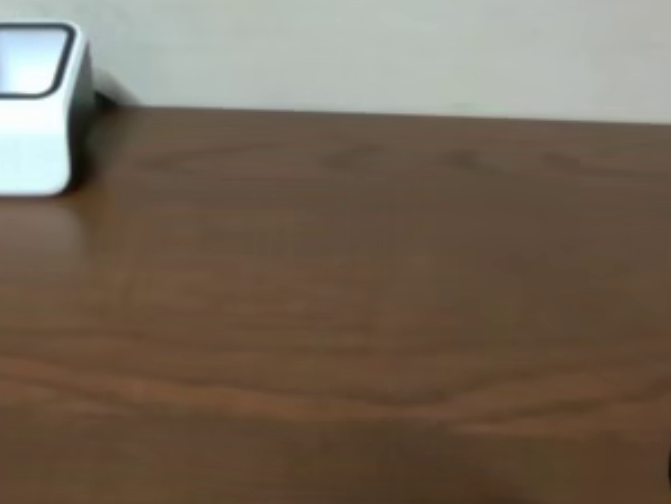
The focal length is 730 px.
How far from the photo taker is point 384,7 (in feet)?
1.845

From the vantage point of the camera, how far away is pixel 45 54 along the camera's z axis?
48.3cm

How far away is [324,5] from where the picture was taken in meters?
0.561

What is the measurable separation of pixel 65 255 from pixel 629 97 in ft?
1.508

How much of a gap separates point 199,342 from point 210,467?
7.9 cm

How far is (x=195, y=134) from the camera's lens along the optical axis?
0.568 metres

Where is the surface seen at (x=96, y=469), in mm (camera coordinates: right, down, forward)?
(-98, 89, 296)

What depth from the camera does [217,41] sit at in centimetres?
57.8

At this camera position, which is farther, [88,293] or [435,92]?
[435,92]

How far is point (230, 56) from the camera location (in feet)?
1.919

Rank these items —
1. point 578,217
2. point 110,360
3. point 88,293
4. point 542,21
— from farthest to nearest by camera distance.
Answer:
point 542,21, point 578,217, point 88,293, point 110,360

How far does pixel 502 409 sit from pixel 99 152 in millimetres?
353

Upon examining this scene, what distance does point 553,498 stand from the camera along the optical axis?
298 millimetres

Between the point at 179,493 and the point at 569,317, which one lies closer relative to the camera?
the point at 179,493

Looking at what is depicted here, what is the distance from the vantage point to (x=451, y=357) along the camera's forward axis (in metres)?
0.363

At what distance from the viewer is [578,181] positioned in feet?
1.734

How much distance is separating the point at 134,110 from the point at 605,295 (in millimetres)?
398

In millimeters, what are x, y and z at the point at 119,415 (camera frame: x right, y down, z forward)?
(-97, 73, 320)

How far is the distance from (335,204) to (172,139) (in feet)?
0.516

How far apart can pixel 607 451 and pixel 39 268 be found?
309 millimetres

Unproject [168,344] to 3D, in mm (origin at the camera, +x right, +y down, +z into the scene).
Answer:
(-84, 46, 362)

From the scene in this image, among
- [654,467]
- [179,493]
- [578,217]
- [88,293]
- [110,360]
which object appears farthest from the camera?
[578,217]

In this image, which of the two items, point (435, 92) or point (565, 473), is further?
point (435, 92)
